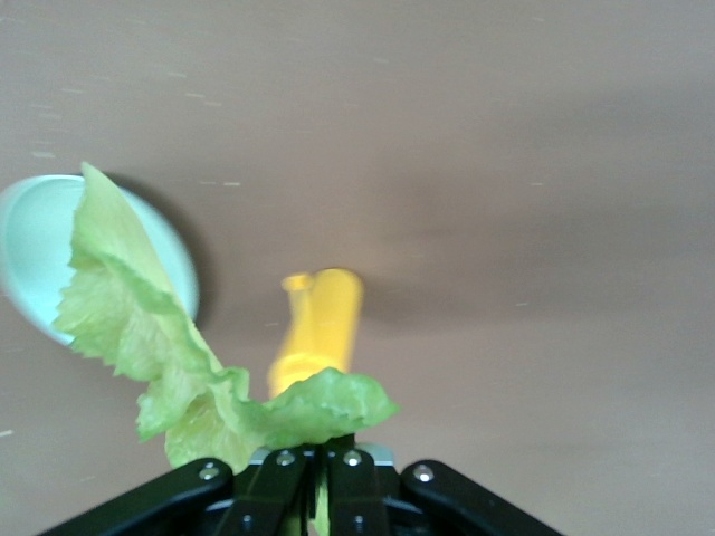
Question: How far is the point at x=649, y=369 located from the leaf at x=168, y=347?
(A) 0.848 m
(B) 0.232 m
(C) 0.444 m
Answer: C

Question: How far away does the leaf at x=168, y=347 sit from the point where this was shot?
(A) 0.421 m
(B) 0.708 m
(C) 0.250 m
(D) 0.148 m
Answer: D

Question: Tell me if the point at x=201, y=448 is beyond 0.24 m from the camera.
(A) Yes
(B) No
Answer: B

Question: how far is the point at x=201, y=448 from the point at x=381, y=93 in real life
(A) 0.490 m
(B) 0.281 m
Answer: B

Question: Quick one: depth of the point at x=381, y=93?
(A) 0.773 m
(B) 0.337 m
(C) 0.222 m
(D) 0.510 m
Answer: B

